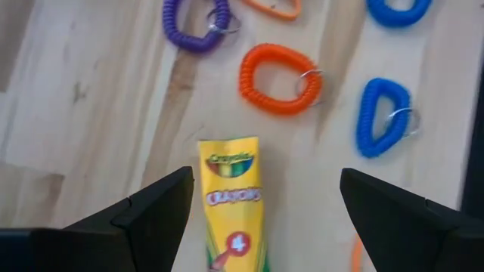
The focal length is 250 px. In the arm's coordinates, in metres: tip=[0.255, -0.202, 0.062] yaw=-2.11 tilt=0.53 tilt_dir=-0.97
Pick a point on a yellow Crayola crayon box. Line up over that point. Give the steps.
Yellow Crayola crayon box: pixel (229, 157)
Where the gripper would land: (247, 178)
Error right in the image ≈ -0.011 m
Error up in the image ≈ 0.012 m
Image right, in the arm's axes = (cos(yaw), sin(yaw)) = (cos(-2.11), sin(-2.11)) = (-0.513, -0.858)
Image up, in the arm's axes = (-sin(yaw), cos(yaw)) = (0.858, -0.513)
Move = error right × image right + error up × image up = -0.011 × (-0.513, -0.858) + 0.012 × (0.858, -0.513) = (0.016, 0.003) m
New position = tip + move = (0.255, -0.202) + (0.016, 0.003) = (0.271, -0.199) m
Length of the move = √(0.016² + 0.003²) = 0.016 m
Lined up before the move (within 0.02 m)? 0.016 < 0.02, so yes
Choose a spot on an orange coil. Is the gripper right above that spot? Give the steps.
Orange coil: pixel (266, 53)
Where the gripper would land: (247, 178)
Error right in the image ≈ 0.014 m
Error up in the image ≈ 0.080 m
Image right, in the arm's axes = (cos(yaw), sin(yaw)) = (cos(-2.11), sin(-2.11)) = (-0.513, -0.858)
Image up, in the arm's axes = (-sin(yaw), cos(yaw)) = (0.858, -0.513)
Move = error right × image right + error up × image up = 0.014 × (-0.513, -0.858) + 0.080 × (0.858, -0.513) = (0.061, -0.053) m
New position = tip + move = (0.255, -0.202) + (0.061, -0.053) = (0.316, -0.255) m
Length of the move = √(0.061² + (-0.053)²) = 0.081 m
Lined up (within 0.02 m)? 0.081 ≥ 0.02, so no
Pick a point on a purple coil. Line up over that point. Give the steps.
Purple coil: pixel (197, 44)
Where the gripper would land: (247, 178)
Error right in the image ≈ -0.030 m
Error up in the image ≈ 0.083 m
Image right, in the arm's axes = (cos(yaw), sin(yaw)) = (cos(-2.11), sin(-2.11)) = (-0.513, -0.858)
Image up, in the arm's axes = (-sin(yaw), cos(yaw)) = (0.858, -0.513)
Move = error right × image right + error up × image up = -0.030 × (-0.513, -0.858) + 0.083 × (0.858, -0.513) = (0.087, -0.017) m
New position = tip + move = (0.255, -0.202) + (0.087, -0.017) = (0.342, -0.219) m
Length of the move = √(0.087² + (-0.017)²) = 0.089 m
Lined up before the move (within 0.02 m)? 0.089 ≥ 0.02, so no
